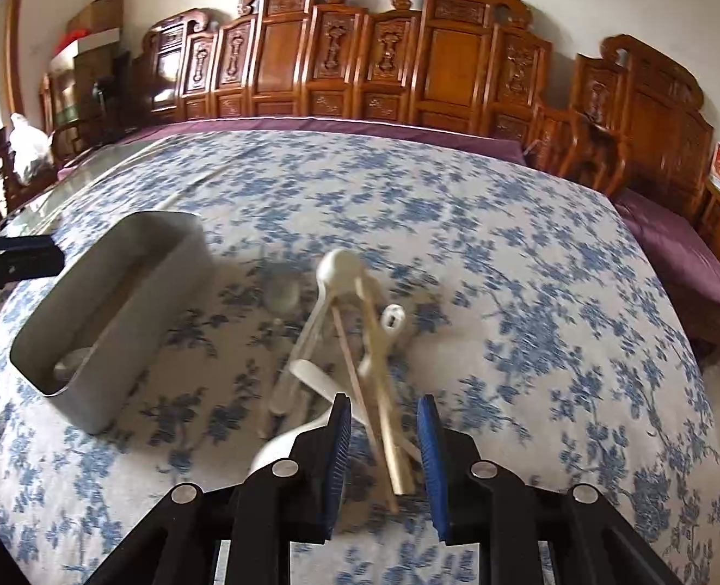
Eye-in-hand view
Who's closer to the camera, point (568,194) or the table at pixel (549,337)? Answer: the table at pixel (549,337)
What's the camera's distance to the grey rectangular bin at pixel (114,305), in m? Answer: 0.268 m
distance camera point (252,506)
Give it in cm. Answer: 6.0 cm
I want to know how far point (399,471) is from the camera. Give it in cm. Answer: 16.2 cm
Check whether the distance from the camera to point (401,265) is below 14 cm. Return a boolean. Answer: false
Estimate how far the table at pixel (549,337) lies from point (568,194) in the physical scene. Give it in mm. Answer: 392 mm
